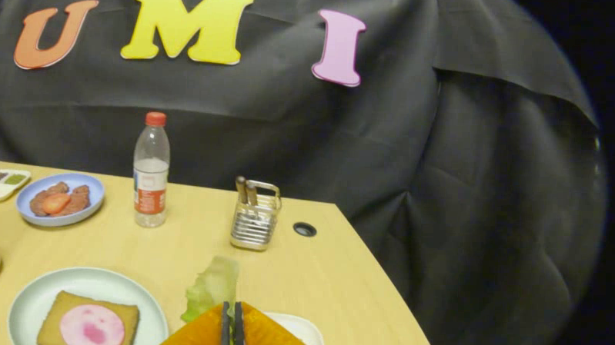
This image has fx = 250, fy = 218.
Less than 20 inches from the camera: is that where the wooden table near (360,301) is? Write 1 for yes and 0 for no. 1
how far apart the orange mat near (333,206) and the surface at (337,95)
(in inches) I can't find the orange mat in this picture.
Can you tell me which is farther away, the surface at (160,132) or the surface at (409,213)? The surface at (409,213) sits farther back.
Estimate depth: the surface at (143,144). (in inches) Maybe 14 inches.
